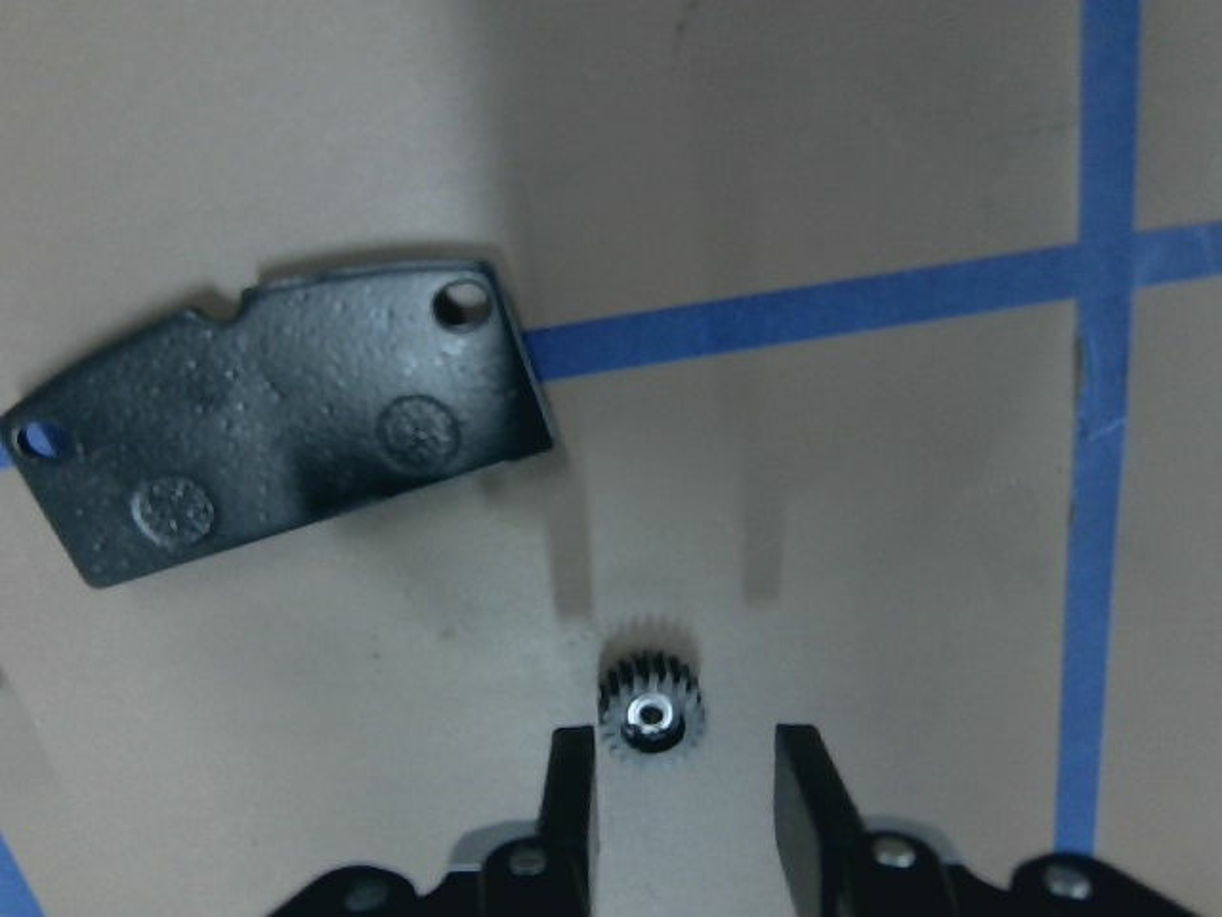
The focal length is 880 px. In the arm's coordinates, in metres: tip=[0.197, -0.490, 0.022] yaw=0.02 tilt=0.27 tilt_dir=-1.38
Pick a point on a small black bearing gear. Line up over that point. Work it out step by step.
Small black bearing gear: at (650, 713)
Going straight down, the gripper lands at: (669, 694)
Offset right in the image ≈ -0.004 m
Offset up in the image ≈ -0.005 m
Image right, in the arm's axes = (cos(yaw), sin(yaw)) = (cos(0.02), sin(0.02)) = (1.000, 0.020)
Image up, in the arm's axes = (-sin(yaw), cos(yaw)) = (-0.020, 1.000)
Move = offset right · image right + offset up · image up = -0.004 · (1.000, 0.020) + (-0.005) · (-0.020, 1.000) = (-0.004, -0.005) m
Target = tip + move = (0.197, -0.490) + (-0.004, -0.005) = (0.193, -0.495) m
Length of the move = √((-0.004)² + (-0.005)²) = 0.006 m
Lined up already (within 0.02 m)? 0.006 < 0.02, so yes
